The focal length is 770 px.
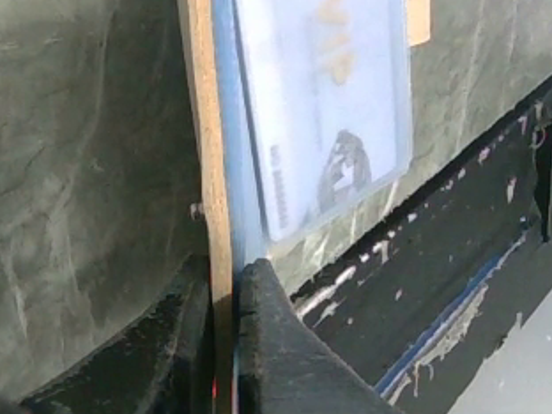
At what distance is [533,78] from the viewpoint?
0.353m

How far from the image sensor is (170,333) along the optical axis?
0.102 meters

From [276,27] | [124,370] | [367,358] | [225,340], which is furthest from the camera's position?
[367,358]

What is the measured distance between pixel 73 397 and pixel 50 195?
3.34 inches

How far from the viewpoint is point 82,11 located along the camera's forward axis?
15.4 centimetres

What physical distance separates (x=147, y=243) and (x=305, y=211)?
4.8cm

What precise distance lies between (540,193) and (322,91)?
0.213 meters

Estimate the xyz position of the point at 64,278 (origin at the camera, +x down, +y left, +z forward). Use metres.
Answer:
(0.016, 0.046, 0.166)

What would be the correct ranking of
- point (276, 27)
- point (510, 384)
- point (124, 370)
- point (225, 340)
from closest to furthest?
point (124, 370), point (225, 340), point (276, 27), point (510, 384)

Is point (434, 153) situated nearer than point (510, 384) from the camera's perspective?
Yes

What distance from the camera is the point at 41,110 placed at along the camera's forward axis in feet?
0.498

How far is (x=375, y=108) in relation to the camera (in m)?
0.227

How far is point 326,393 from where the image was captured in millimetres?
83

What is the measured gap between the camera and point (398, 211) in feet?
0.937

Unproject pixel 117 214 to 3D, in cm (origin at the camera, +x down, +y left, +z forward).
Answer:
(0.2, 3.6, 17.4)

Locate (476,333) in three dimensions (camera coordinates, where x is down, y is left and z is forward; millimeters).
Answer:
(58, -92, 354)

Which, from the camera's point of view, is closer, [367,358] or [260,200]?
[260,200]

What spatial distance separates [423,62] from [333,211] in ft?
0.260

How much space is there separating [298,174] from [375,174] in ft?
0.125

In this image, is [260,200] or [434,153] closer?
[260,200]

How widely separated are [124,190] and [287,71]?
0.168 feet

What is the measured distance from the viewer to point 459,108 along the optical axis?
0.984 ft

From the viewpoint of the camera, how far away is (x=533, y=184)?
1.233ft
